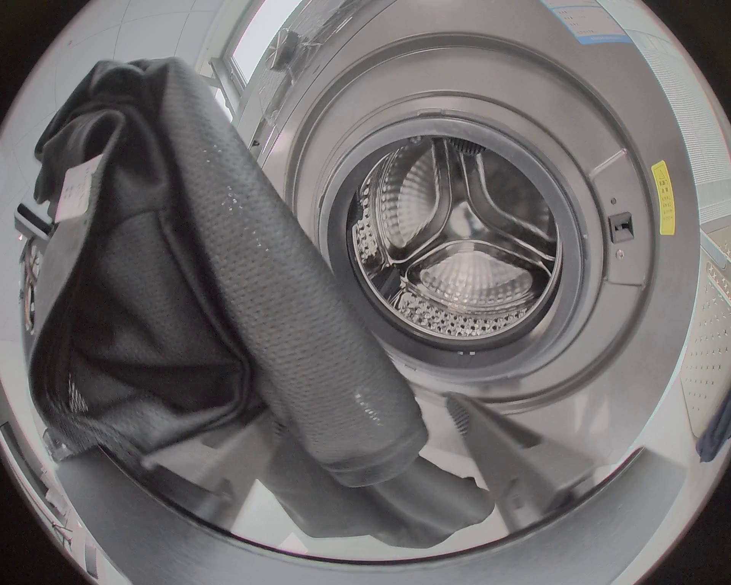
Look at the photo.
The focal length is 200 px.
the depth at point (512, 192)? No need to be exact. roughly 319 mm
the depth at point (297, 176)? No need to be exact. roughly 239 mm
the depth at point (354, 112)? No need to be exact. roughly 157 mm
